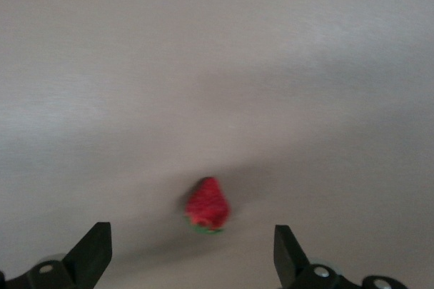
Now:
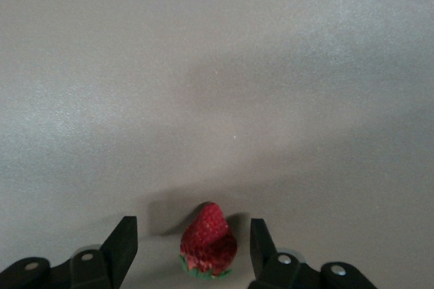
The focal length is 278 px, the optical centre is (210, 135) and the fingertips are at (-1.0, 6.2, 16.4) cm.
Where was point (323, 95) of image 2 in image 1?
[300, 98]
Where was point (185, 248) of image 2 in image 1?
[189, 210]
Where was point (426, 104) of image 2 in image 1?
[377, 109]
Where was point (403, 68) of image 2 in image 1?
[361, 81]
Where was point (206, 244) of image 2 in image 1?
[206, 207]
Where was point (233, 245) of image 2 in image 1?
[228, 206]
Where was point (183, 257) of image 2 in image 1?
[186, 217]
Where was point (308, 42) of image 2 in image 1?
[290, 57]
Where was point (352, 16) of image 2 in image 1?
[324, 39]
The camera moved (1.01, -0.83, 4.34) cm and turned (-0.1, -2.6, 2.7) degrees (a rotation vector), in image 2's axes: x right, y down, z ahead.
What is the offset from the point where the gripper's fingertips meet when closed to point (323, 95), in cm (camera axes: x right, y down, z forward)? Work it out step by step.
Same point in image 1: (300, 98)
Lens distortion: small, but the point shifts too little to triangulate reliably
Depth by eye ≈ 15.2 cm
Right of the camera = (x - centre x) · depth / focal length = (323 - 210) · 15.2 / 278 = 6.2 cm
Down from the camera = (y - centre y) · depth / focal length = (95 - 135) · 15.2 / 278 = -2.2 cm
Offset = (right, down, depth) - fingertips = (6.2, -2.2, 15.2) - (-1.0, 6.2, 16.4) = (7.2, -8.4, -1.2) cm
Would closing now pinch that exact spot? no
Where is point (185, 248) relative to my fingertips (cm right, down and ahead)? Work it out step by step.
Same point in image 1: (189, 210)
Lens distortion: small
Corrected for the turn = (189, 210) rotated by (0.1, 2.6, -2.7) degrees = (205, 210)
Parallax in y = 210 - 248 = -38 px
Pixels from centre = 210 - 135 = 75 px
Depth = (focal length · move down - pixels from centre · move ahead) / parallax = (278 · (-0.83) - 75 · 4.34) / (-38) = (-230.74 - 325.5) / (-38) = -556.24 / (-38) = 14.6 cm
Right of the camera = (x - centre x) · depth / focal length = (185 - 210) · 14.6 / 278 = -1.3 cm
Down from the camera = (y - centre y) · depth / focal length = (248 - 135) · 14.6 / 278 = 5.9 cm
Offset = (right, down, depth) - fingertips = (-1.3, 5.9, 14.6) - (-1.0, 6.2, 16.4) = (-0.3, -0.3, -1.8) cm
Would closing now pinch that exact spot? yes
